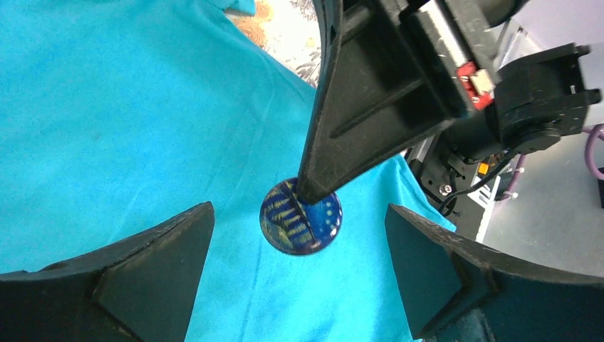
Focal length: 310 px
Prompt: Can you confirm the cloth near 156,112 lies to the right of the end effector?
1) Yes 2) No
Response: 2

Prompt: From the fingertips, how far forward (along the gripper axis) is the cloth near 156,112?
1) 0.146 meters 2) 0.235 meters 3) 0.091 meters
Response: 1

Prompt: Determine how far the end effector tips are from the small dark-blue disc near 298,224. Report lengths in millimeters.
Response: 12 millimeters

